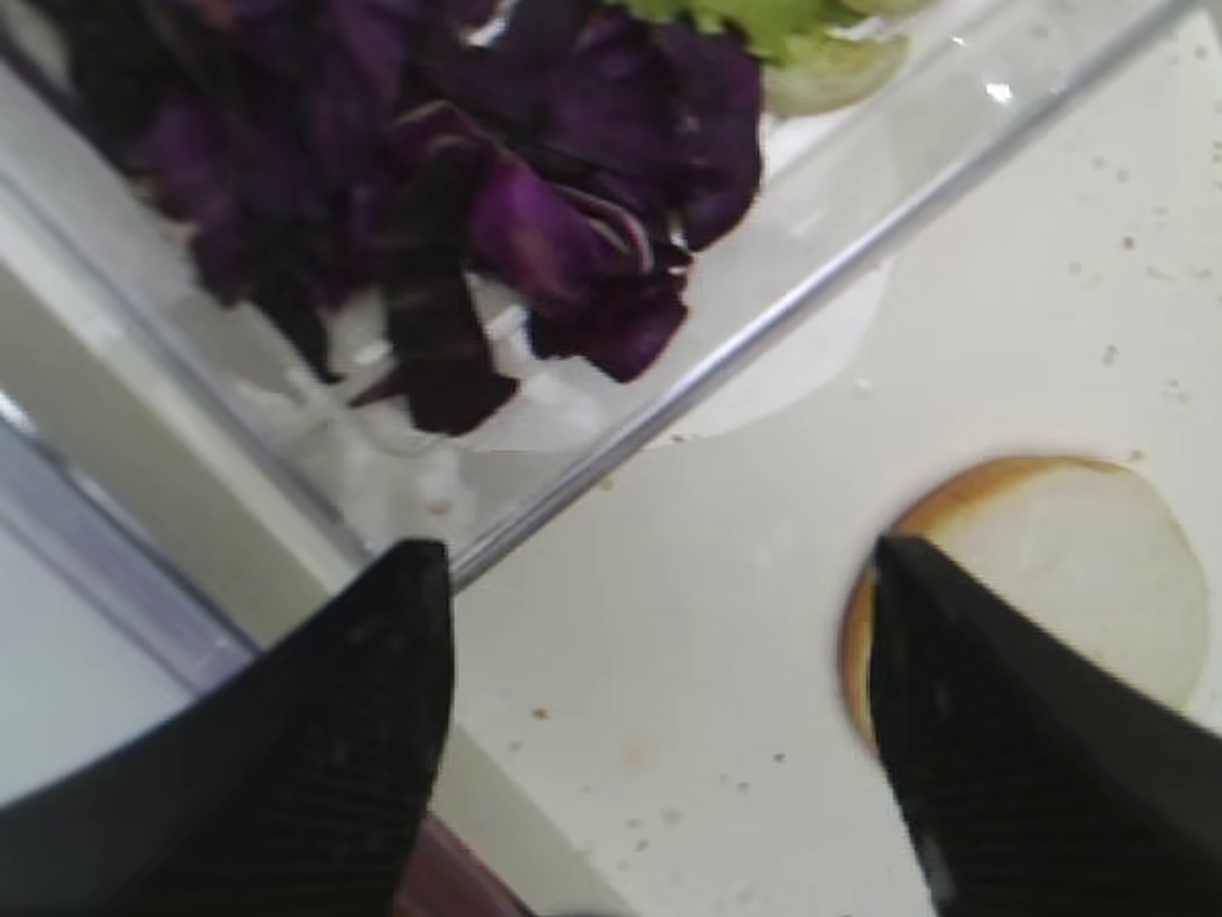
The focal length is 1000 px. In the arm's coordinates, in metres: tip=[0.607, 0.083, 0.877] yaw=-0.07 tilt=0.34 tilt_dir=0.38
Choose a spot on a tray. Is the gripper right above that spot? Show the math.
Tray: at (1038, 25)
Spot straight below the gripper: (526, 423)
Gap right in the picture ≈ 0.114 m
Gap up in the picture ≈ 0.079 m
Picture right, in the arm's axes = (cos(yaw), sin(yaw)) = (cos(-0.07), sin(-0.07)) = (0.998, -0.070)
Picture up, in the arm's axes = (-sin(yaw), cos(yaw)) = (0.070, 0.998)
Move = gap right × picture right + gap up × picture up = 0.114 × (0.998, -0.070) + 0.079 × (0.070, 0.998) = (0.119, 0.071) m
Target = tip + move = (0.607, 0.083) + (0.119, 0.071) = (0.726, 0.154) m
Distance to move = √(0.119² + 0.071²) = 0.139 m
Lined up (within 0.02 m)? 0.139 ≥ 0.02, so no
